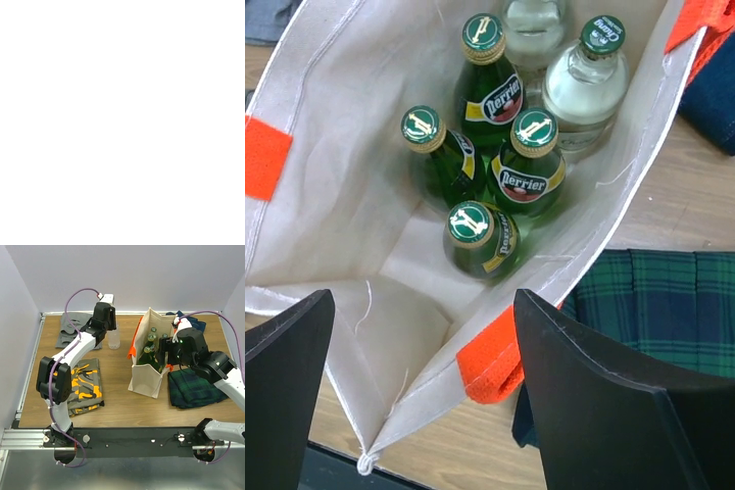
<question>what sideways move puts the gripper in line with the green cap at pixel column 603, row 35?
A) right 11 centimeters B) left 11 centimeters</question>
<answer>A)</answer>
